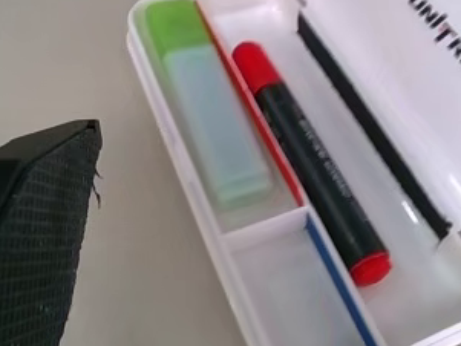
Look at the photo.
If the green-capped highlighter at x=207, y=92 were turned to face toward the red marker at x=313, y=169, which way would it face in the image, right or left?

right

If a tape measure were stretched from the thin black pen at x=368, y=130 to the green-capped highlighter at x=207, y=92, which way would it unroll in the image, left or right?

left

